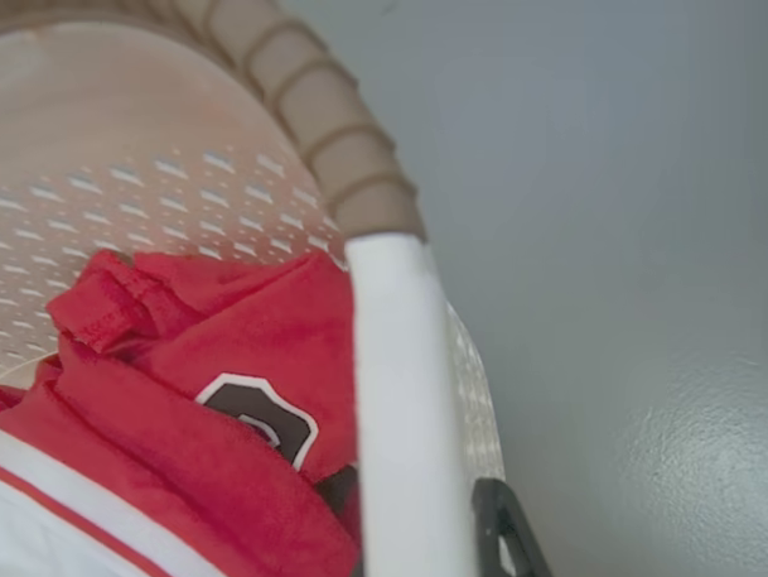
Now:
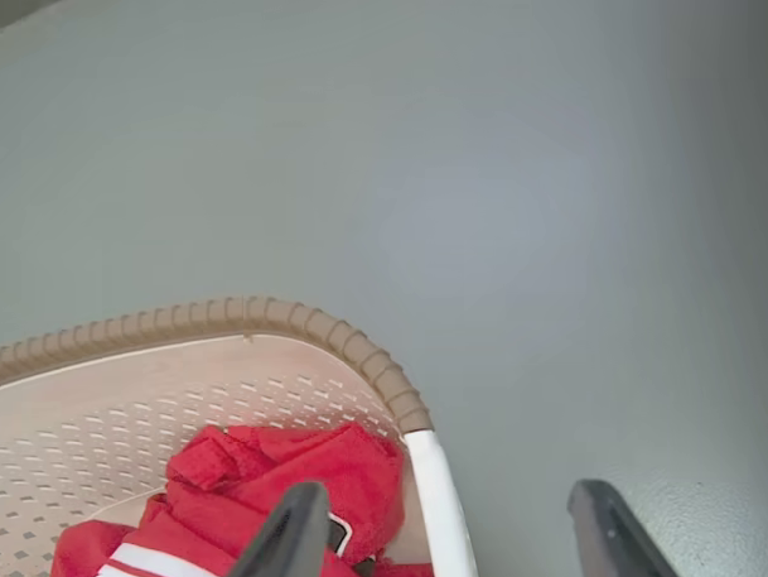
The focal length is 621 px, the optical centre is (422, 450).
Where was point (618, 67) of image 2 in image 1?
out of view
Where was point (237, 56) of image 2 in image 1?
out of view
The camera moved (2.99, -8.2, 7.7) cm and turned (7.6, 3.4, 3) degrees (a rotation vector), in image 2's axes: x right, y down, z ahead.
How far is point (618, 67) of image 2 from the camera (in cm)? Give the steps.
Same point in image 1: out of view, so can't triangulate
Depth ≈ 31.6 cm
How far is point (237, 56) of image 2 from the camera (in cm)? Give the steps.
Same point in image 1: out of view, so can't triangulate
Depth ≈ 37.9 cm
